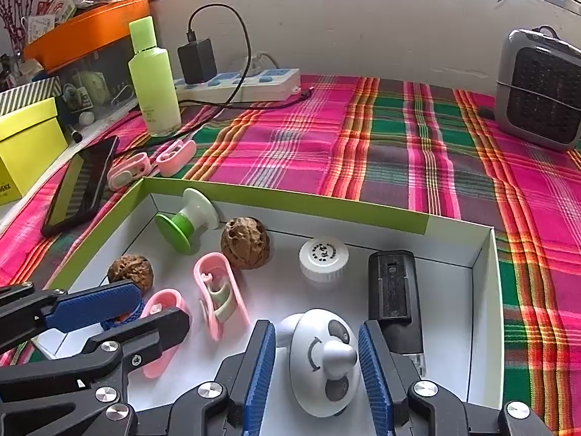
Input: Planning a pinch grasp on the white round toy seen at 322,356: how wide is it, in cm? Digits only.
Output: 2.7
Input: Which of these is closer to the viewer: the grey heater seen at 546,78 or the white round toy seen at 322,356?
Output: white round toy
